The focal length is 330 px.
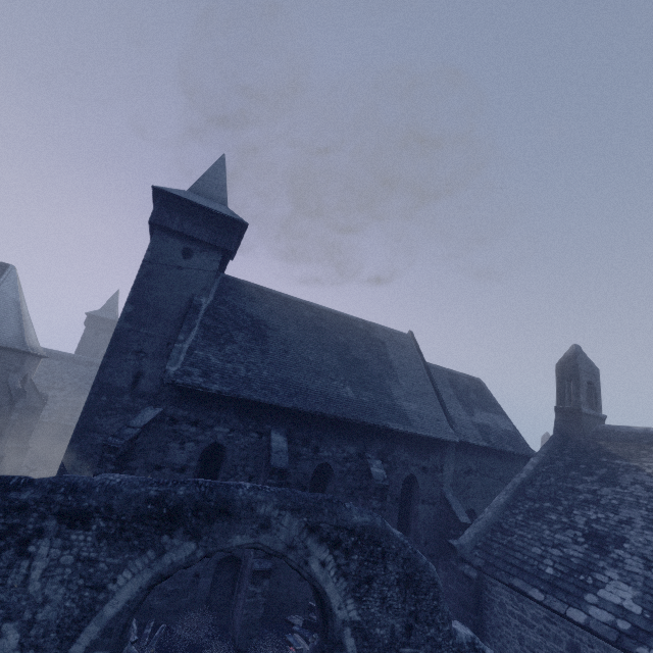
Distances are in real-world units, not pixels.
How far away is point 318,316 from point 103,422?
10.9 meters

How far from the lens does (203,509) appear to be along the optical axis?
24.5 ft

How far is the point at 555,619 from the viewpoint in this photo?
9.68 metres

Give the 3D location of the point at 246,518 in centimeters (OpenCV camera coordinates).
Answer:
(-190, 455, 773)

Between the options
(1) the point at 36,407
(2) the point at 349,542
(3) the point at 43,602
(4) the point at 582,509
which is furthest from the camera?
(1) the point at 36,407

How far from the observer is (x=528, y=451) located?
17984 millimetres

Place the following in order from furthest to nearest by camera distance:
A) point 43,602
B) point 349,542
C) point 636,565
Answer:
point 636,565 → point 349,542 → point 43,602

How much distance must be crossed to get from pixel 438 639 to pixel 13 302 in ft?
81.7

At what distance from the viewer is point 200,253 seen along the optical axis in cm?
1538

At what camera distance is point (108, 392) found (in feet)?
41.7

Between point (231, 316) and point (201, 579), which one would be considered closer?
point (201, 579)

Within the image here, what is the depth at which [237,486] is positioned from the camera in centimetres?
806

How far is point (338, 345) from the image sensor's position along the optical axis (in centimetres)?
1720

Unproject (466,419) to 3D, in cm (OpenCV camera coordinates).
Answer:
(772, 514, 1797)

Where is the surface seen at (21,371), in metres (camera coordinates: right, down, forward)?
(-16.75, 2.50, 17.95)

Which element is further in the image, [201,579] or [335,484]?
[335,484]

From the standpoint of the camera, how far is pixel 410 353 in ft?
65.1

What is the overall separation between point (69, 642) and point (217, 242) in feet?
45.3

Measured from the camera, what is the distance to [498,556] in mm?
12031

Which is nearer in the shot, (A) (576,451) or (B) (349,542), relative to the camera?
(B) (349,542)

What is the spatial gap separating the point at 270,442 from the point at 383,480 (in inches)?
188

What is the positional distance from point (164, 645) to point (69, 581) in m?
4.87

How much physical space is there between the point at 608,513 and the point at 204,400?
14779mm
